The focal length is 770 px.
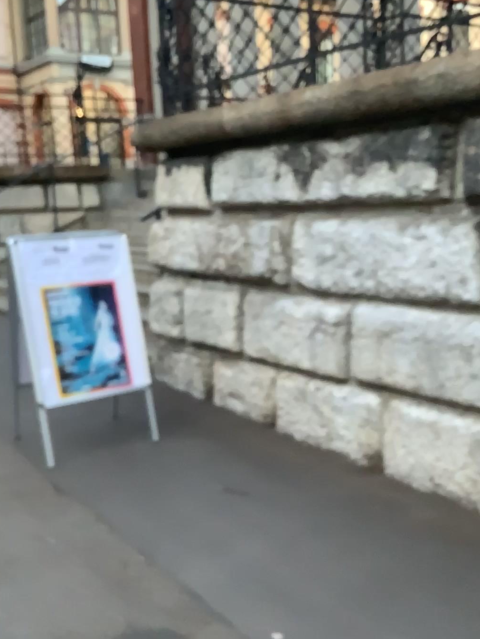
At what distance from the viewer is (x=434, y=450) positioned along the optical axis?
3444 mm

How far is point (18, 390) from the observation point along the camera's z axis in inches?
172

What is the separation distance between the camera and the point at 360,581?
8.94 ft

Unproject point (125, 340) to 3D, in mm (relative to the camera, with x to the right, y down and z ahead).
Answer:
(-633, 116, 4273)

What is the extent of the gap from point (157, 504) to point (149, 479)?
30 cm

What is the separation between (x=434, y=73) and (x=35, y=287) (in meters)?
2.23

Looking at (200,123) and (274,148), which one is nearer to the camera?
(274,148)

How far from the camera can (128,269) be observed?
4.69 meters

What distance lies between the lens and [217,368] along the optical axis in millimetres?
4878

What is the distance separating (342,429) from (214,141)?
1.96 m

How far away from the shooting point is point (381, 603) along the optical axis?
258 centimetres

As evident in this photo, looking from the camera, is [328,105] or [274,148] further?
[274,148]

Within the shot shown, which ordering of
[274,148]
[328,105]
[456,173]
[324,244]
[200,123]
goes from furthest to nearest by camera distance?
[200,123] → [274,148] → [324,244] → [328,105] → [456,173]

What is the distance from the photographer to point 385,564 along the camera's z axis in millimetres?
2842

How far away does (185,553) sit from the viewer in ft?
9.81

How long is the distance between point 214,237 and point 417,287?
1.77 metres

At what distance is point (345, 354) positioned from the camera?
388 cm

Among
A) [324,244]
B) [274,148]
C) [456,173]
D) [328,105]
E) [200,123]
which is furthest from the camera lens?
[200,123]

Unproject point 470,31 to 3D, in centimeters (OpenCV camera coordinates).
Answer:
(96, -120, 322)

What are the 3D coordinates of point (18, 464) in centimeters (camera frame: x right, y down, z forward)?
(-115, 75, 400)

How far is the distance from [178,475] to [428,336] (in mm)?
1393

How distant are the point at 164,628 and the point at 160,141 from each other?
3.35 metres
